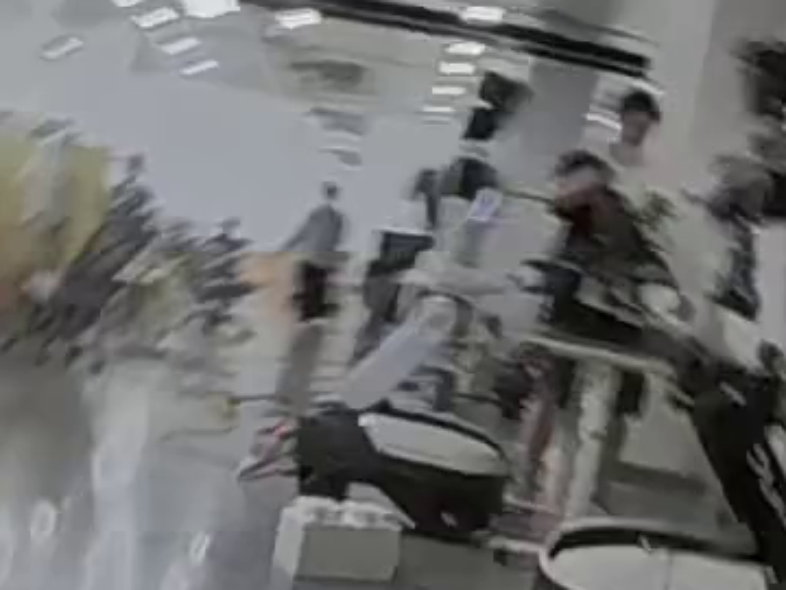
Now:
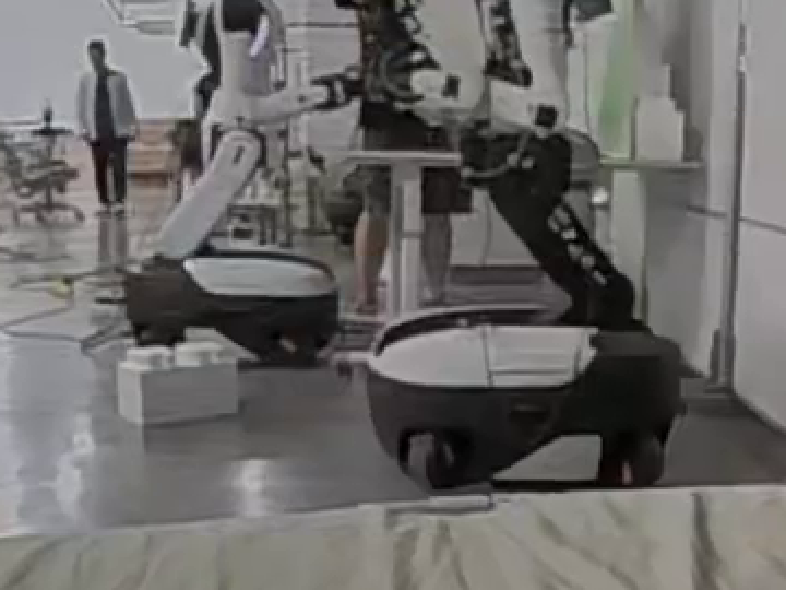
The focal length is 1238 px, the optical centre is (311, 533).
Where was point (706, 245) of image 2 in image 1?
out of view
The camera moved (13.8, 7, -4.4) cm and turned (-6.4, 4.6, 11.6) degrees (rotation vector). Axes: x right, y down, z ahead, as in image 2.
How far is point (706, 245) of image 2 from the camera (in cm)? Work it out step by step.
In image 1: out of view, so can't triangulate
Depth by eye ≈ 356.1 cm
